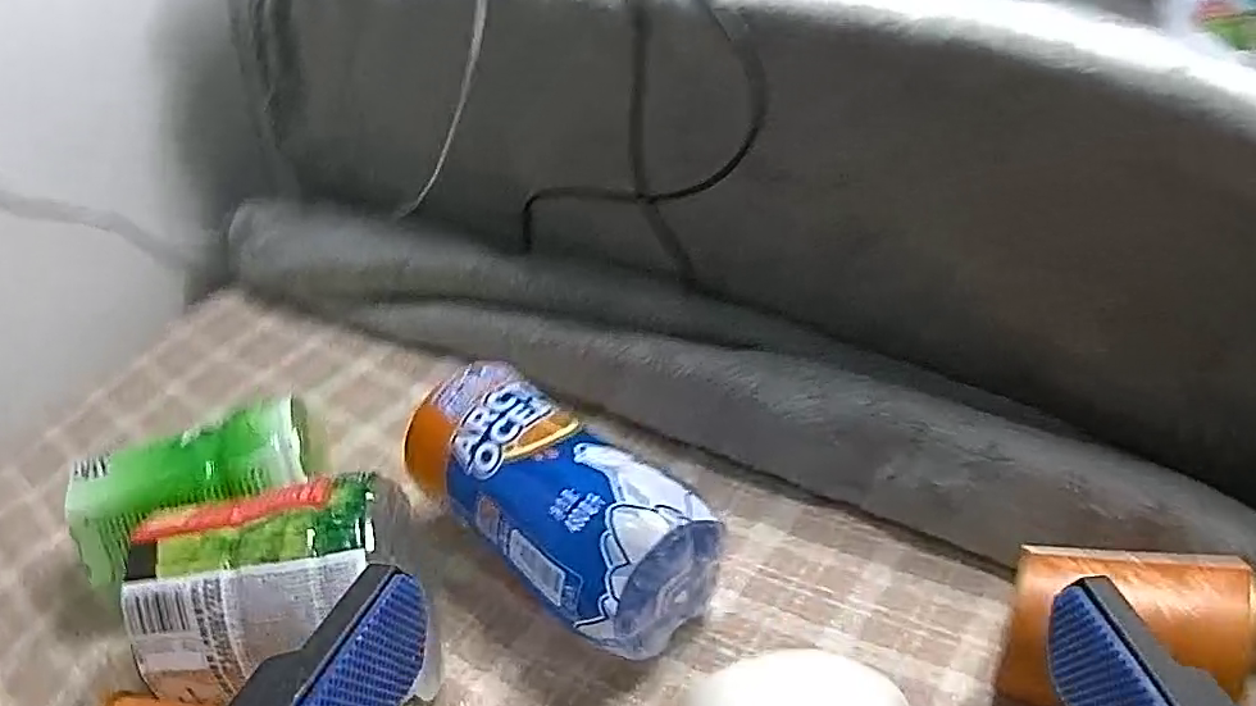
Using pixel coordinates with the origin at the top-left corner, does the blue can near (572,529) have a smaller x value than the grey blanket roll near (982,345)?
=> yes
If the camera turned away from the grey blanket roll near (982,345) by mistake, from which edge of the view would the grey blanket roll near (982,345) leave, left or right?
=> right
